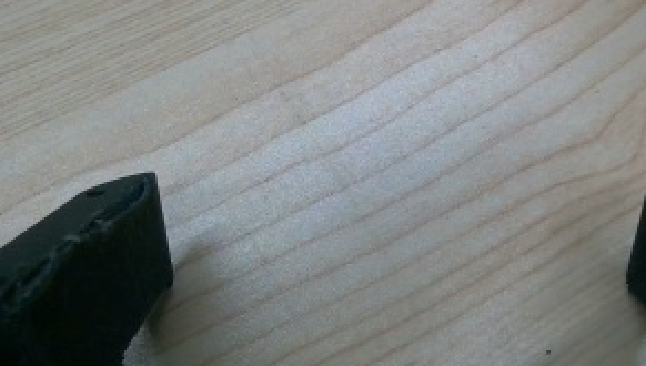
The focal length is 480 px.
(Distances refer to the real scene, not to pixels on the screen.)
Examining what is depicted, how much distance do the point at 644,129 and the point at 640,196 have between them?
0.056 ft

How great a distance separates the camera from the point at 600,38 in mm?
115

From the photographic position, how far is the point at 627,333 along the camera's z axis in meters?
0.09

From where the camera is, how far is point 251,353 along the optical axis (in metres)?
0.09

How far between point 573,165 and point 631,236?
0.02 metres

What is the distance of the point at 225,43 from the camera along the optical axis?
12.1 centimetres

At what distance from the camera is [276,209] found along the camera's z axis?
10.2 centimetres

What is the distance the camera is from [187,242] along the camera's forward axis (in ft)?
0.33

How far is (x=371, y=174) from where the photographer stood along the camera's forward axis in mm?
103

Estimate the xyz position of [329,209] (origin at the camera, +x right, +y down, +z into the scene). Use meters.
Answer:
(0.002, 0.006, 0.101)

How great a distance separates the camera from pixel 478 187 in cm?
10.0

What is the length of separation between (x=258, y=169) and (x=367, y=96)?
0.03 meters

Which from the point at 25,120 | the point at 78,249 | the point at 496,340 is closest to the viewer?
the point at 78,249

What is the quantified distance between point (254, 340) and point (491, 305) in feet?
0.15

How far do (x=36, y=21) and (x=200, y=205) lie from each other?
0.07 metres

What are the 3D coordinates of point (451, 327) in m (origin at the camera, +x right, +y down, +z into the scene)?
(0.025, 0.027, 0.089)

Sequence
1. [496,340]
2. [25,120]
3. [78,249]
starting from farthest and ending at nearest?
1. [25,120]
2. [496,340]
3. [78,249]

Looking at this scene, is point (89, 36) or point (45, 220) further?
point (89, 36)

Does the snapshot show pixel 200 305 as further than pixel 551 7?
No

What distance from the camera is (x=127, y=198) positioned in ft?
0.26

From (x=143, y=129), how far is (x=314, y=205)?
1.69 inches

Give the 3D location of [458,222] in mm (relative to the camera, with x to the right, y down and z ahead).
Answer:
(28, 8, 97)

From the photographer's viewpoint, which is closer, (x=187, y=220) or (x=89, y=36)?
(x=187, y=220)
